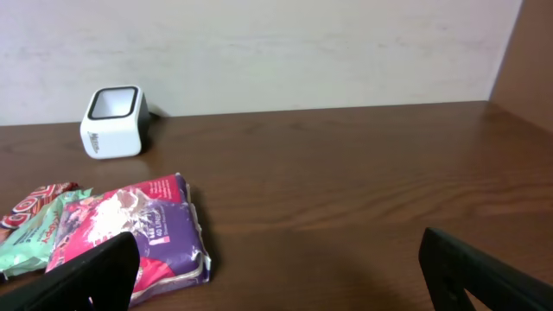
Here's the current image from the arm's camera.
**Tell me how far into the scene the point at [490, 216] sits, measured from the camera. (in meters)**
~0.331 m.

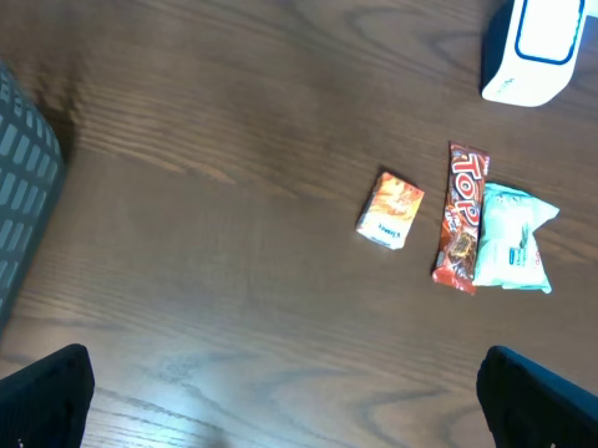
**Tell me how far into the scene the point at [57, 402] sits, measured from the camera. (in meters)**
~0.080 m.

